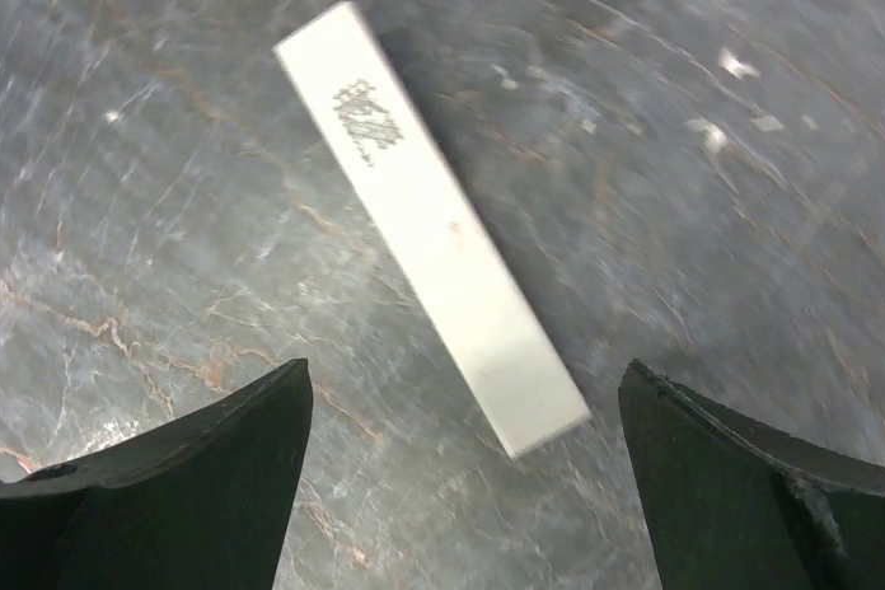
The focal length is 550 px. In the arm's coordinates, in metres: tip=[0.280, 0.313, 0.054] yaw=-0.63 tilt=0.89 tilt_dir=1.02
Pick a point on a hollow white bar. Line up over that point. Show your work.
Hollow white bar: at (385, 151)
Spot straight below the gripper: (473, 360)
Error right in the image ≈ -0.028 m
Error up in the image ≈ 0.065 m
Image right, in the arm's axes = (cos(yaw), sin(yaw)) = (cos(-0.63), sin(-0.63)) = (0.808, -0.589)
Image up, in the arm's axes = (-sin(yaw), cos(yaw)) = (0.589, 0.808)
Move = error right × image right + error up × image up = -0.028 × (0.808, -0.589) + 0.065 × (0.589, 0.808) = (0.016, 0.069) m
New position = tip + move = (0.280, 0.313) + (0.016, 0.069) = (0.296, 0.382) m
Length of the move = √(0.016² + 0.069²) = 0.071 m
Already lined up (within 0.02 m)? 0.071 ≥ 0.02, so no
